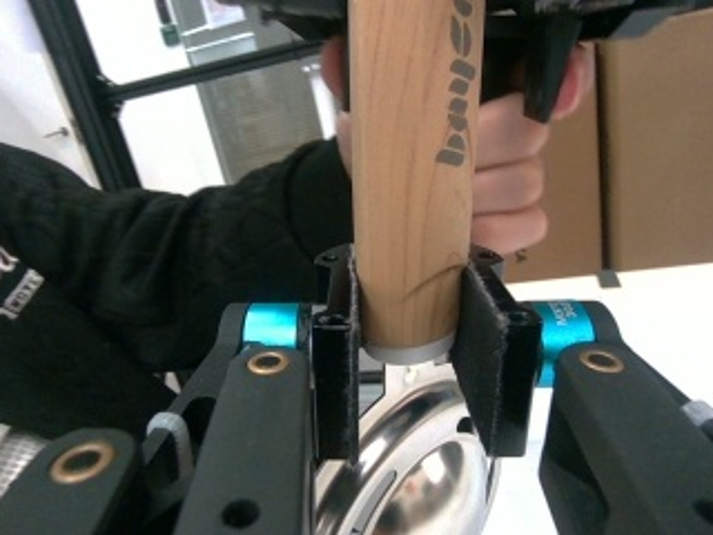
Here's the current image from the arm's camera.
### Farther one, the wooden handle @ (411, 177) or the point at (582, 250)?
point at (582, 250)

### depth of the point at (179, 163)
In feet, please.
7.0

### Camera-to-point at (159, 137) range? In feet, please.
6.9

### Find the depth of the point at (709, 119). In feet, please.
5.0

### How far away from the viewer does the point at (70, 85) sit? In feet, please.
2.5

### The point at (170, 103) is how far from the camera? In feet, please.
6.7

